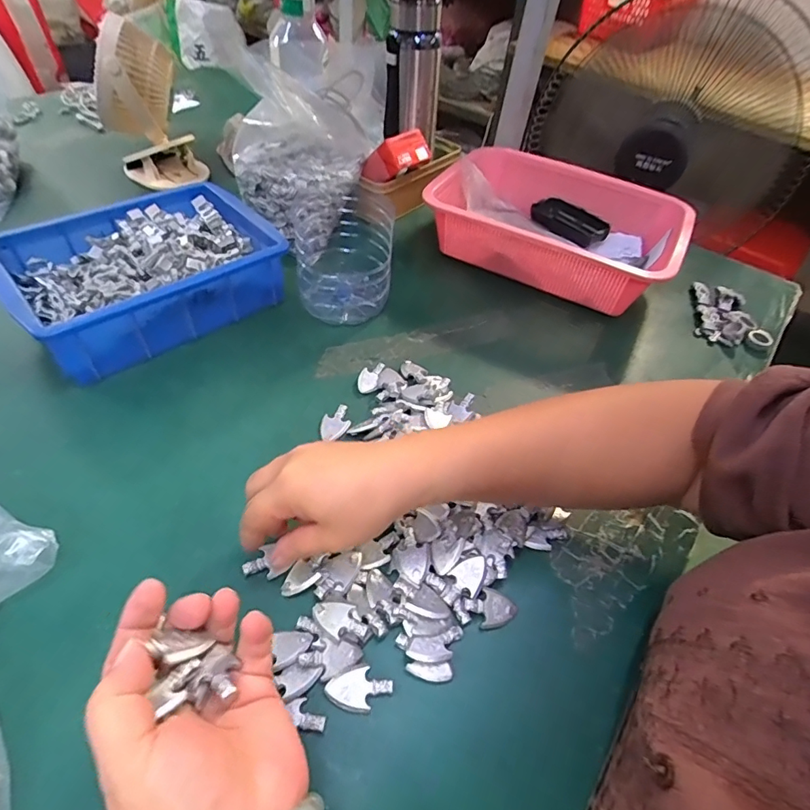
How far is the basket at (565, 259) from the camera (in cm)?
61.9
